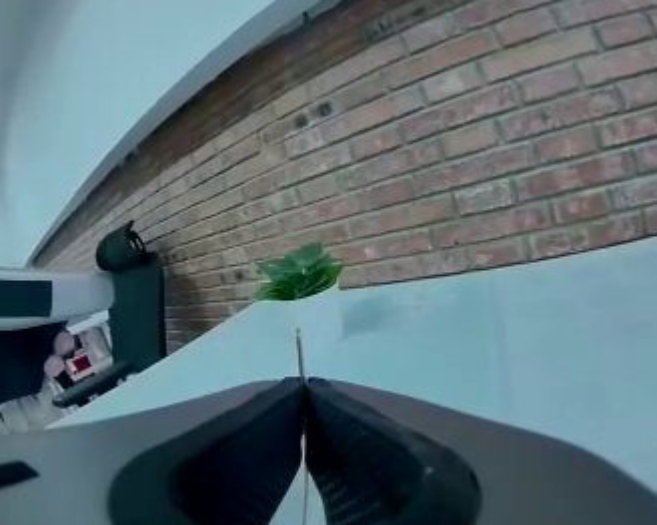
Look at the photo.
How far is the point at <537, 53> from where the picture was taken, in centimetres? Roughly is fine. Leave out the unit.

42

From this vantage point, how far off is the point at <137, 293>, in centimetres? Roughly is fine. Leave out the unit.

100

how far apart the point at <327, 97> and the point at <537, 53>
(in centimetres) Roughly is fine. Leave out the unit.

44

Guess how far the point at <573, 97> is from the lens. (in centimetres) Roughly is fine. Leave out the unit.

41

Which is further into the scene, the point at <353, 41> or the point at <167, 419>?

point at <353, 41>

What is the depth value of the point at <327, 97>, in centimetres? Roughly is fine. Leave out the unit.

63

